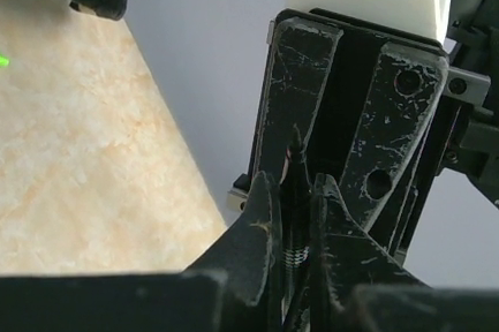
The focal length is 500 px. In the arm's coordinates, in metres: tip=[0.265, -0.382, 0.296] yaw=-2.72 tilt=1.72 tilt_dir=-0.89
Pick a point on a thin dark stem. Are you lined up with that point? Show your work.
Thin dark stem: at (297, 173)
Going straight down, the gripper lands: left of the picture
Gap right in the picture ≈ -0.008 m (as if seen from straight overhead; perspective puts the point's pixel right of the landing spot)
Gap up in the picture ≈ -0.006 m
Picture right, in the arm's axes = (cos(yaw), sin(yaw)) = (cos(-2.72), sin(-2.72)) = (-0.912, -0.409)
Picture up, in the arm's axes = (-sin(yaw), cos(yaw)) = (0.409, -0.912)
Move = gap right × picture right + gap up × picture up = -0.008 × (-0.912, -0.409) + (-0.006) × (0.409, -0.912) = (0.005, 0.009) m
New position = tip + move = (0.265, -0.382) + (0.005, 0.009) = (0.270, -0.373) m
Length of the move = √(0.005² + 0.009²) = 0.010 m
Lined up (within 0.02 m)? 0.010 < 0.02, so yes
